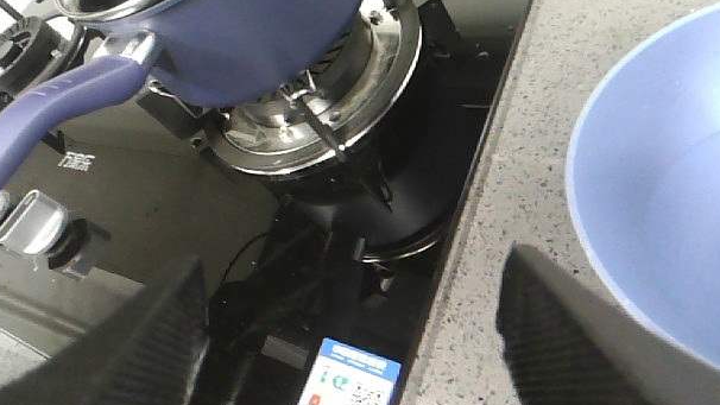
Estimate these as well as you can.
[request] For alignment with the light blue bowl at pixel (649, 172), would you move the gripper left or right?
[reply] Right
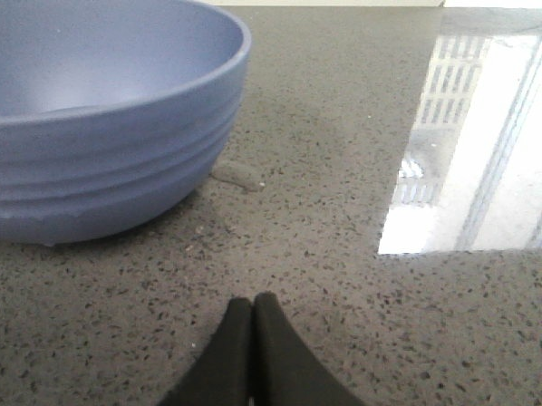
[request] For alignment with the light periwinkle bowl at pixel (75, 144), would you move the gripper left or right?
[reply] Left
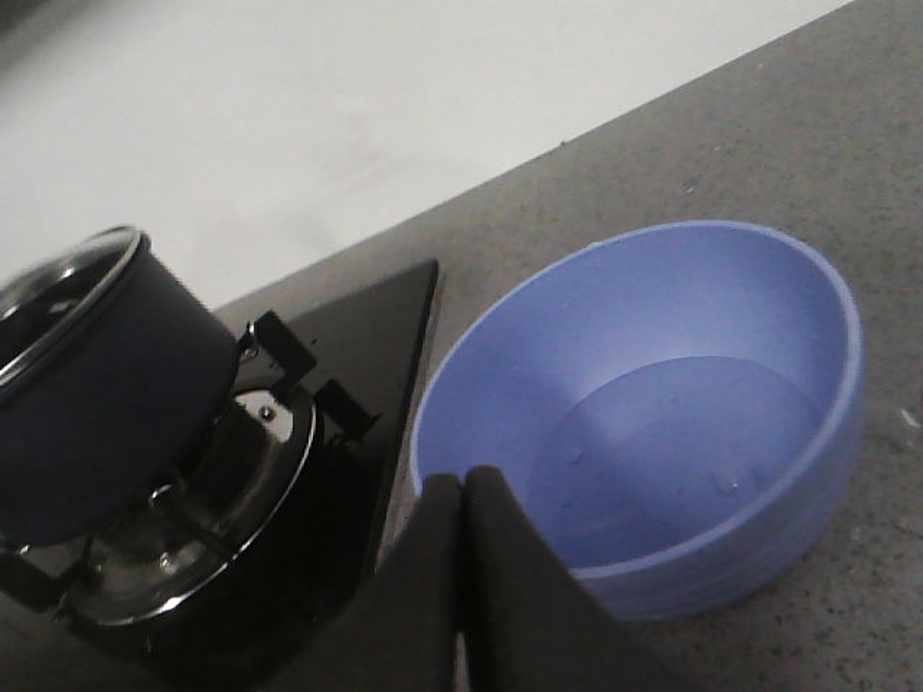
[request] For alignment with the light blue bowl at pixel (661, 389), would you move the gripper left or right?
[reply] Right
